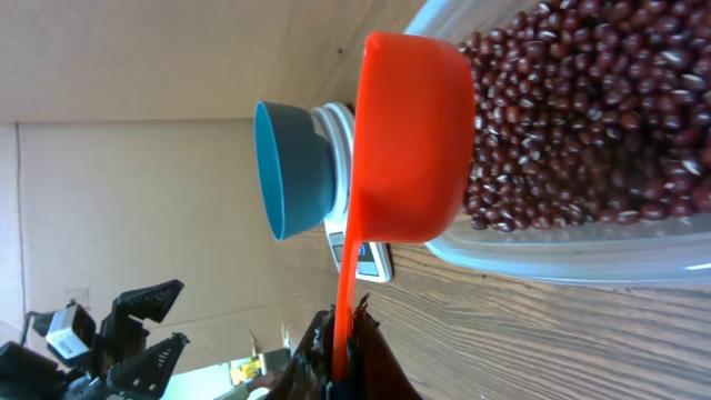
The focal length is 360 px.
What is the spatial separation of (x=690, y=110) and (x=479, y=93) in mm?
84

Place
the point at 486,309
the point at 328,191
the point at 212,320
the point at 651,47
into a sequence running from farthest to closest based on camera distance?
the point at 212,320 → the point at 328,191 → the point at 486,309 → the point at 651,47

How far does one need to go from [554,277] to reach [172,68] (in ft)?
2.735

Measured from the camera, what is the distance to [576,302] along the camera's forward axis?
19.0cm

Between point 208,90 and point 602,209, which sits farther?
point 208,90

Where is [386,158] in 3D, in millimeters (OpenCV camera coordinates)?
(8, -10, 88)

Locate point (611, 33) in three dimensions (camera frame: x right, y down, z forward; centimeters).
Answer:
(8.8, -5.6, 12.0)

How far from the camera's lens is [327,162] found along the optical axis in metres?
0.386

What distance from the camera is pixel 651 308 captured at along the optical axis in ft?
0.512

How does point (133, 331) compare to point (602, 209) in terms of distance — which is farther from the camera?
point (133, 331)

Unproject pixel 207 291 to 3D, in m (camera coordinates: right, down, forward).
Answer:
(-0.453, 0.292, 1.123)

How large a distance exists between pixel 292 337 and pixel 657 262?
3.636ft

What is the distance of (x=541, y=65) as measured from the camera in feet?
0.484

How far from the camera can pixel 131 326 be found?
18.52 inches

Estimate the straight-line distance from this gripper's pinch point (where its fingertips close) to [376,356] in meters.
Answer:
0.028

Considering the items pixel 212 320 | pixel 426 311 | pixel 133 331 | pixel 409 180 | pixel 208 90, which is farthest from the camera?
pixel 212 320

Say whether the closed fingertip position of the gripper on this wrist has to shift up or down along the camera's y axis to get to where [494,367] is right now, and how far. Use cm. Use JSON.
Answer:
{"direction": "down", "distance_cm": 8.6}

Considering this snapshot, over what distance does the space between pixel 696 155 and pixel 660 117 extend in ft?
0.052

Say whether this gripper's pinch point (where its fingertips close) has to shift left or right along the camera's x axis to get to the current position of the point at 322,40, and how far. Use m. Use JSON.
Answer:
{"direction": "left", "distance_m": 0.041}

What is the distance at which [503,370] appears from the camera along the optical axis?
0.814 ft

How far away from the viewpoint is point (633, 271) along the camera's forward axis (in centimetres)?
9.4

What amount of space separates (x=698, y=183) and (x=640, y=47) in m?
0.046

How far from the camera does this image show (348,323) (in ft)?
0.255

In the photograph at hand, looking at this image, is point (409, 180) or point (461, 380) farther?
point (461, 380)

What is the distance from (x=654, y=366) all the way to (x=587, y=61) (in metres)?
0.136

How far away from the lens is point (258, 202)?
1202mm

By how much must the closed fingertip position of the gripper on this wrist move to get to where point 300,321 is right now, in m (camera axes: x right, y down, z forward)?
(-0.133, 0.284, 0.835)
